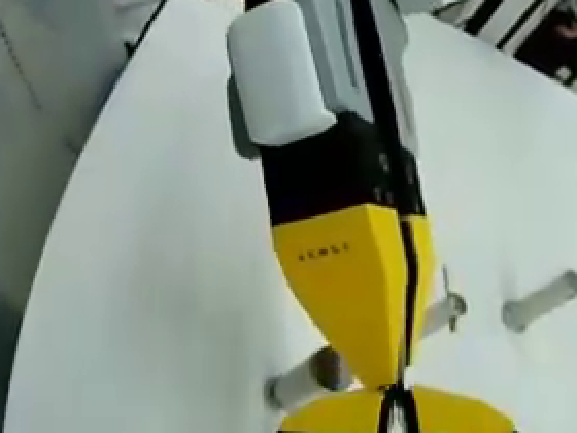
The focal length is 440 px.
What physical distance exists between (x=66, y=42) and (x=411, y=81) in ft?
1.058

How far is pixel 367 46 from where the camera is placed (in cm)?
13.6

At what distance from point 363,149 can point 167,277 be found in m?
0.165

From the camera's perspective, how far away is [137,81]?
11.78 inches

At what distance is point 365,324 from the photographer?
100mm

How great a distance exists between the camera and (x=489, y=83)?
486 mm

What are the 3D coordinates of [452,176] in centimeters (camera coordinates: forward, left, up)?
(35.9, -14.0, 3.4)

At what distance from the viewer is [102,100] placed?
0.978 feet

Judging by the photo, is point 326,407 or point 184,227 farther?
point 184,227

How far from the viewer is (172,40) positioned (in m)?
0.334

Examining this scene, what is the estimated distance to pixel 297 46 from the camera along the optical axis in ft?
0.299

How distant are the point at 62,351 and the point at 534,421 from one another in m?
0.294

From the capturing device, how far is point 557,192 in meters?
0.410

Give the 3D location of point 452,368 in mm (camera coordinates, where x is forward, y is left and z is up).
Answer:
(255, -101, -98)

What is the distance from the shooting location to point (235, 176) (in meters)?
0.284

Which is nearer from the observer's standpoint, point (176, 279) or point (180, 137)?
point (176, 279)

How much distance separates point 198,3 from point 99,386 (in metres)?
0.334

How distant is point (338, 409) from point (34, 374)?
0.165 meters

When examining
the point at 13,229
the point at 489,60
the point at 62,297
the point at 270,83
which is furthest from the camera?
the point at 489,60

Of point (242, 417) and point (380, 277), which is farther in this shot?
point (242, 417)

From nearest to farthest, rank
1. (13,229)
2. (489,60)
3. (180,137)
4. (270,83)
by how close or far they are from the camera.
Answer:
(270,83)
(13,229)
(180,137)
(489,60)

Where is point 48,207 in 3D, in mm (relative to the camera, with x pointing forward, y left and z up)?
(260, 160, 4)

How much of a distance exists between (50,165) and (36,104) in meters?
0.042
